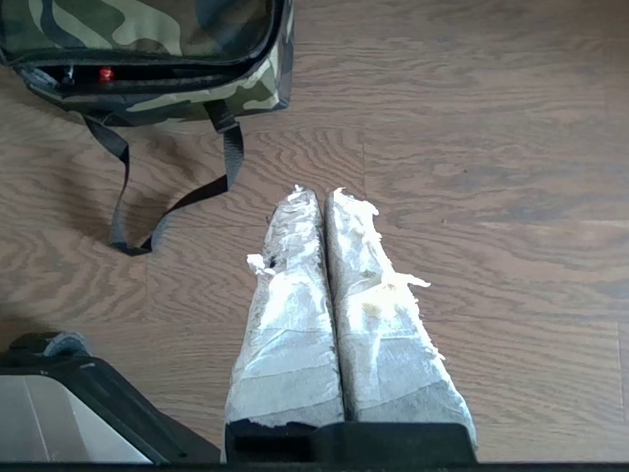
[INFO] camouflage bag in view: yes
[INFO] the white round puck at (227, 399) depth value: white round puck not visible
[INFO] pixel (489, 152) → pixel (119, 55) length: 47.3 centimeters
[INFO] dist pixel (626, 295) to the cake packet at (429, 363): not in frame
